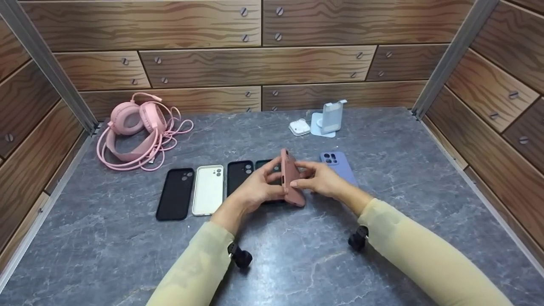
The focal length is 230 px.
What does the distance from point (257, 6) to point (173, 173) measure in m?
0.498

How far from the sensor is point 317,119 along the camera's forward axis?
811 mm

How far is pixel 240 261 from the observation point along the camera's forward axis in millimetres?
453

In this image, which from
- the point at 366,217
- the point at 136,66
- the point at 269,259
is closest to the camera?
the point at 366,217

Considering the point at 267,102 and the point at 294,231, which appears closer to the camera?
the point at 294,231

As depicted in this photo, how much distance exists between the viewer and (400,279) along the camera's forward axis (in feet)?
1.567

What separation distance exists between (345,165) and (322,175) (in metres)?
0.163

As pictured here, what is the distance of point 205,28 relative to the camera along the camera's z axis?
0.626 meters

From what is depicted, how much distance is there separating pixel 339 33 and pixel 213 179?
545 millimetres

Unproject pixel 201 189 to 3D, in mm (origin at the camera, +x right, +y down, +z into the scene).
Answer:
(-162, 110, 610)

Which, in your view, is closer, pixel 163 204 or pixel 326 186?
pixel 326 186

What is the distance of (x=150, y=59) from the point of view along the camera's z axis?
67.6 centimetres

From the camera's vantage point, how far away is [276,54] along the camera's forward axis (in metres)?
0.690

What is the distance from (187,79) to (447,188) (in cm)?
81.3

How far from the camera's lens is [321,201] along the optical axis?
1.940 feet

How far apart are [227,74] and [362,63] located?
0.432 meters

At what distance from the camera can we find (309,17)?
2.056ft

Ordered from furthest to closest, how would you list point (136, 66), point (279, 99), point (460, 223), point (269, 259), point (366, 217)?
point (279, 99)
point (136, 66)
point (460, 223)
point (269, 259)
point (366, 217)

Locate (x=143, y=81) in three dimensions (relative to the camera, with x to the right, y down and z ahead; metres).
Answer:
(-0.377, -0.209, 0.724)

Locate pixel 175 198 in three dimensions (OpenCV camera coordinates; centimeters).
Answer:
(-22.2, 12.8, 58.7)

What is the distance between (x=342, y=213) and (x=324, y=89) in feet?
1.414

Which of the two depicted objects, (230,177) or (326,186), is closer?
(326,186)

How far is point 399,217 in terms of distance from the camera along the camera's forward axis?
428 millimetres
